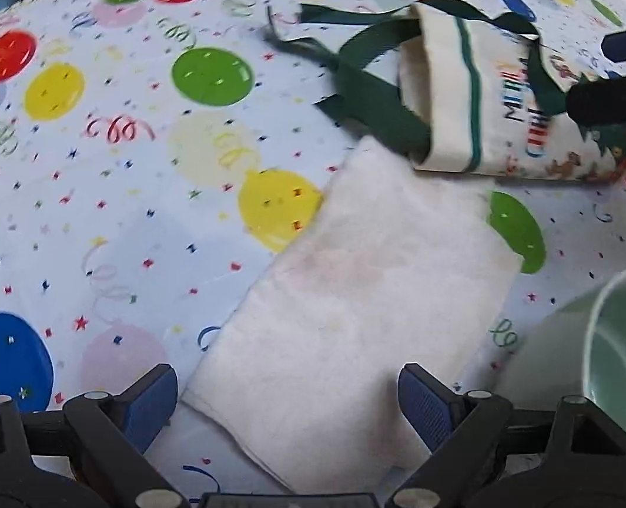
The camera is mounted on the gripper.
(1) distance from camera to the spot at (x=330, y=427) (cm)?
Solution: about 15.4 centimetres
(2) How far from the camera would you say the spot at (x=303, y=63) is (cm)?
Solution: about 23.5 centimetres
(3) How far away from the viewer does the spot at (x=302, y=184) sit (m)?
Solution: about 0.200 metres
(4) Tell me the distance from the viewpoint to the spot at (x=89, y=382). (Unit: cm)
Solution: about 14.9 centimetres
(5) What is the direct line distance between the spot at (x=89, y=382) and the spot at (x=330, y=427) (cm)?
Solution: about 9.4 centimetres
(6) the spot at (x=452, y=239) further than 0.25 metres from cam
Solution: no
